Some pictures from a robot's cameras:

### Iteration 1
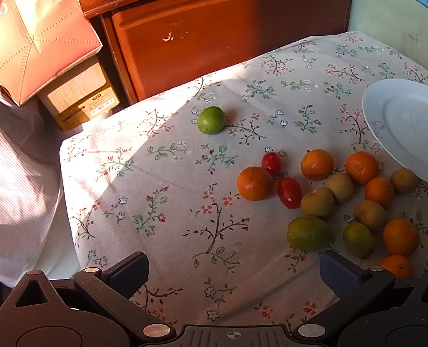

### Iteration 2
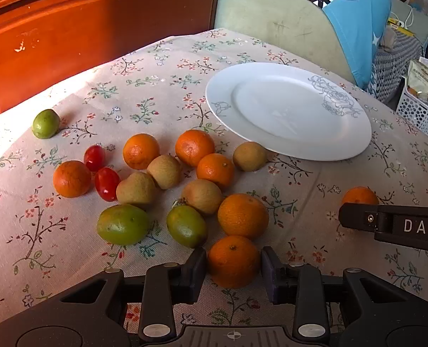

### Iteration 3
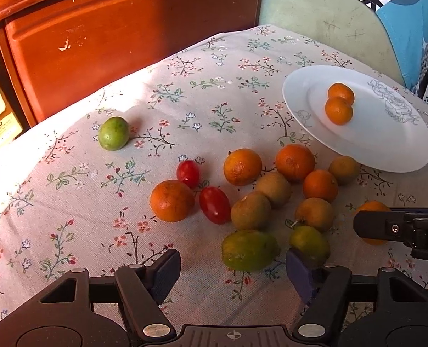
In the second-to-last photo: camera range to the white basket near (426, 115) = 906 mm
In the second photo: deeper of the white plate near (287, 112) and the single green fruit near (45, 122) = the white plate

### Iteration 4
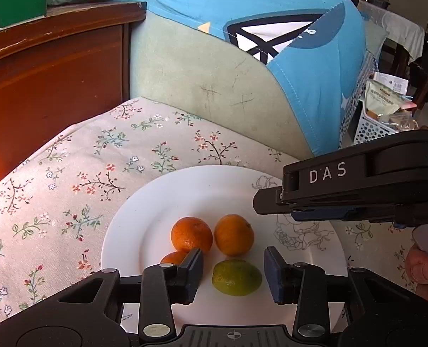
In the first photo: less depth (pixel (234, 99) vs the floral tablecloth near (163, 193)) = the floral tablecloth near (163, 193)
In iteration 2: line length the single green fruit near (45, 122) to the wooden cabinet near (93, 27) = 190 mm
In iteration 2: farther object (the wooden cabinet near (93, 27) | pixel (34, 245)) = the wooden cabinet near (93, 27)
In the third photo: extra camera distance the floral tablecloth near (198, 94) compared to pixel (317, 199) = 124 mm
